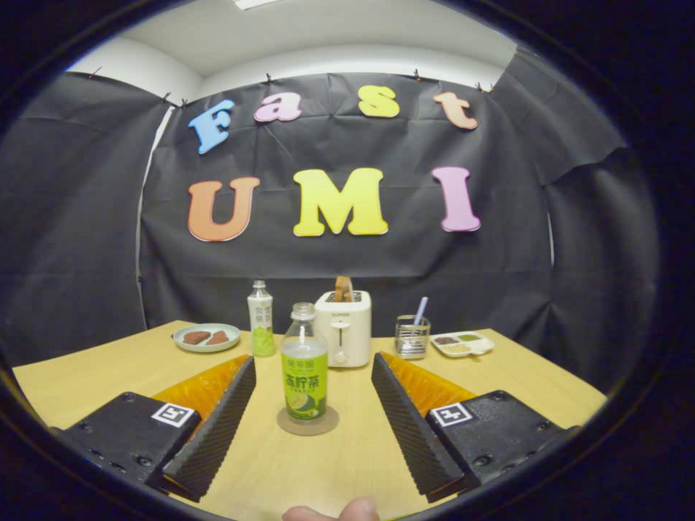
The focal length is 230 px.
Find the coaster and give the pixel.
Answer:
(308, 425)

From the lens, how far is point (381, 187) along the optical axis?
29.67 inches

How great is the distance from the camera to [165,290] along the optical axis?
73.6 cm

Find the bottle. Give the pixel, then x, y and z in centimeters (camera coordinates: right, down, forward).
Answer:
[304, 365], at (-4.7, 14.3, 24.6)

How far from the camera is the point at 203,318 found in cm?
73.5

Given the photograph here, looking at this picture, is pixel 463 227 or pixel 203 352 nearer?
pixel 203 352

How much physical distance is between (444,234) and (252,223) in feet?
2.151

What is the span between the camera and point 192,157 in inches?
30.28

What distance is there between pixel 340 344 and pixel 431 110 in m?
1.057

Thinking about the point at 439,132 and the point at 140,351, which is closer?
the point at 140,351

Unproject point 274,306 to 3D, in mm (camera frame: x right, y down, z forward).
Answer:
(-242, 176, 736)

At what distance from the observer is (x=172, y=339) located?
0.493 meters

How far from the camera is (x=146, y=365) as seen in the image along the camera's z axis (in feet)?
1.049

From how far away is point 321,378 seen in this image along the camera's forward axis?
0.849 ft

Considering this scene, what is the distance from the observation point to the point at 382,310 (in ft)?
2.408

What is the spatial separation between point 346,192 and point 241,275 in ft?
1.583

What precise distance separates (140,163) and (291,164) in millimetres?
790

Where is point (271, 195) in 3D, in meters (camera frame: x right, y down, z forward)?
(-0.260, -0.264, 0.762)
